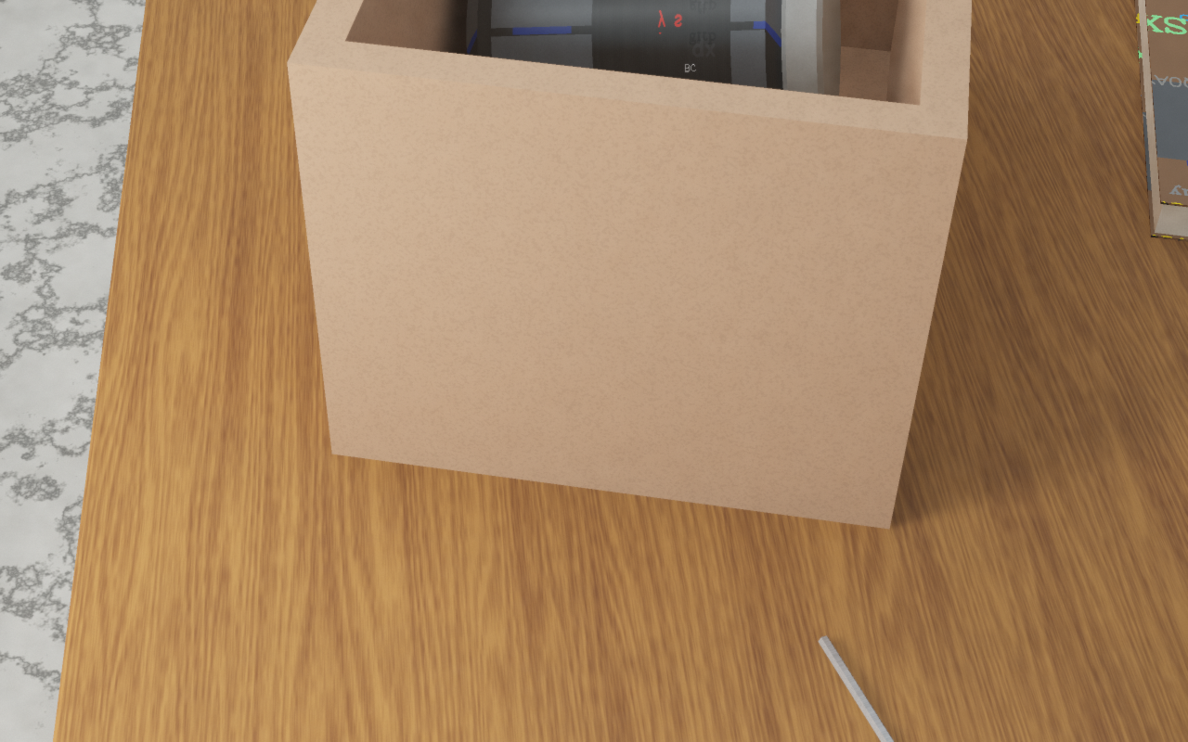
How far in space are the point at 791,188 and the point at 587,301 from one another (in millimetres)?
82

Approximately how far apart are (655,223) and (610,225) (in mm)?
14

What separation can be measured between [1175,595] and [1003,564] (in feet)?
0.190

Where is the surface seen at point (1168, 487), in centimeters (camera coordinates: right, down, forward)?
(20.5, 4.2, 66.9)

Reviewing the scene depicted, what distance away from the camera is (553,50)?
2.258ft

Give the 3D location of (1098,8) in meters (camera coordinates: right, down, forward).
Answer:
(0.239, -0.172, 0.888)

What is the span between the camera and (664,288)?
592 mm

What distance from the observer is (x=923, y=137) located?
53.5cm

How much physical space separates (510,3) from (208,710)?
278 mm

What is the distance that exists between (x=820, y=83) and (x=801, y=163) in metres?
0.138

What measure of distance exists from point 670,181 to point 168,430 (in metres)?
0.227

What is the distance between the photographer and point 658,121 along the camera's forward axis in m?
0.547

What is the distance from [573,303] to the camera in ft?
1.977

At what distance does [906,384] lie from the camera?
23.76 inches

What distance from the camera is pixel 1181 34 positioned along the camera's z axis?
84.1 centimetres

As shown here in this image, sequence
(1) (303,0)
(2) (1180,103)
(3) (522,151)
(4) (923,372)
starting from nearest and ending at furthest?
1. (3) (522,151)
2. (4) (923,372)
3. (2) (1180,103)
4. (1) (303,0)

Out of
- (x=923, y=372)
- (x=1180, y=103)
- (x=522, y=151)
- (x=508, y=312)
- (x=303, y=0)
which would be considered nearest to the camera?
(x=522, y=151)

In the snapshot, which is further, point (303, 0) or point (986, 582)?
point (303, 0)

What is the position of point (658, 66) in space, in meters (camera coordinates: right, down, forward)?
(0.024, -0.111, 0.682)

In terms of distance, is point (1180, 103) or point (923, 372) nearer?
point (923, 372)

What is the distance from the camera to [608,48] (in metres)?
0.684

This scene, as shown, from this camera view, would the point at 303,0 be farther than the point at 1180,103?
Yes

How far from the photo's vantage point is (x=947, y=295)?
2.429ft
